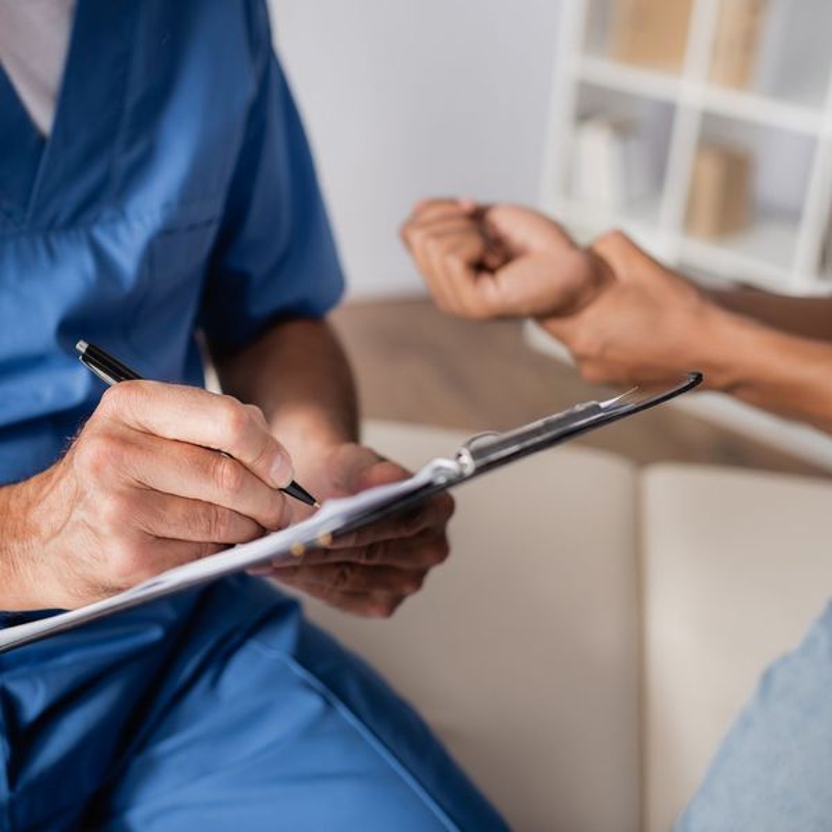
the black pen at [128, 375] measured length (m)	0.130
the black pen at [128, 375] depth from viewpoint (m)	0.768
